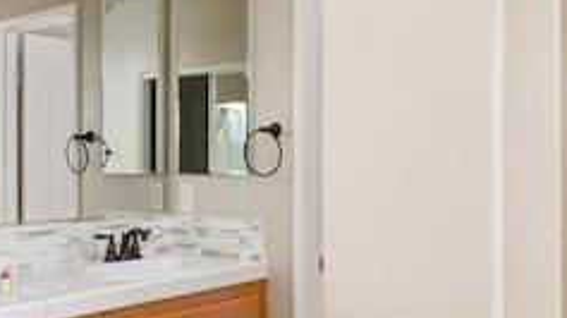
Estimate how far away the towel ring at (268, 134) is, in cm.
271.1
